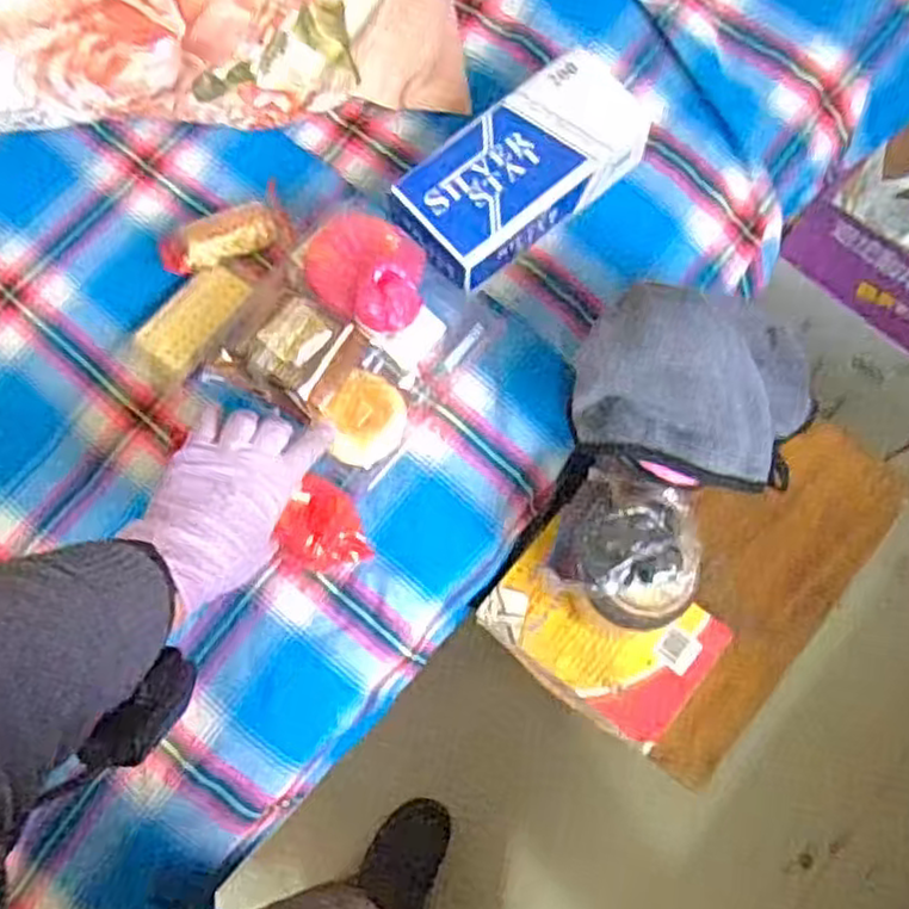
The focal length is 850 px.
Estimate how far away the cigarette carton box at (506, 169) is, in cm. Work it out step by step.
Endpoints: (419, 244), (627, 89)
Actual size ~ 20.8 cm
Size in pixels = sqrt((627 - 419)**2 + (244 - 89)**2) = 259 px
Distance from the camera = focal length * actual size / size in pixels = 850 * 20.8 / 259 = 68.3 cm
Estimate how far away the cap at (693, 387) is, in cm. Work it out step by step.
Endpoints: (571, 398), (813, 398)
Actual size ~ 16.6 cm
Size in pixels = 813 - 571 = 242 px
Distance from the camera = focal length * actual size / size in pixels = 850 * 16.6 / 242 = 58.3 cm
